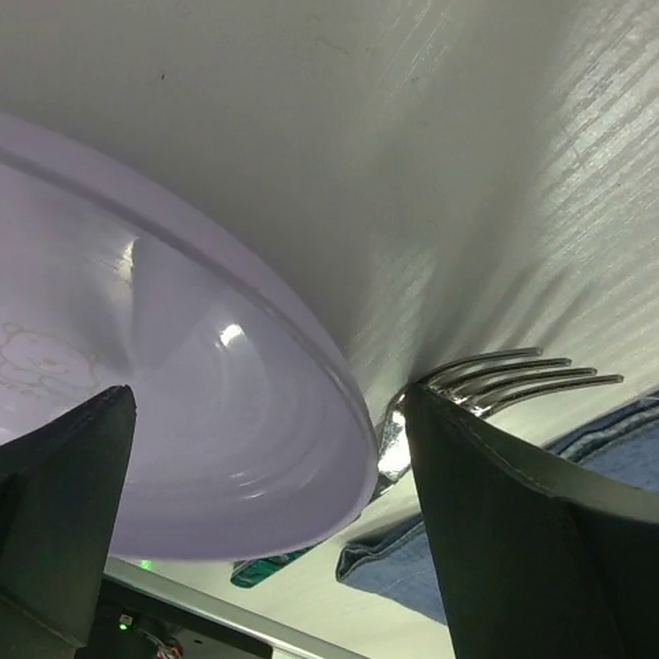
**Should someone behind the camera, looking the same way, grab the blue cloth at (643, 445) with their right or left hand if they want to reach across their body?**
left

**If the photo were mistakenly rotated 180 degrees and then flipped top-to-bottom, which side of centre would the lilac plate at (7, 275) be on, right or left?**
right

